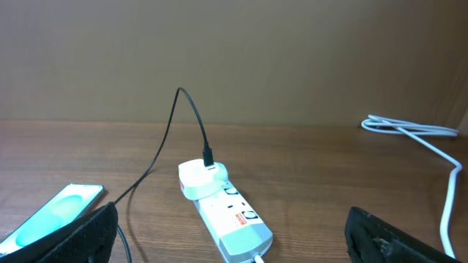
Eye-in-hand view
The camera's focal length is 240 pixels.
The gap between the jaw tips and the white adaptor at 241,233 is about 8 inches.
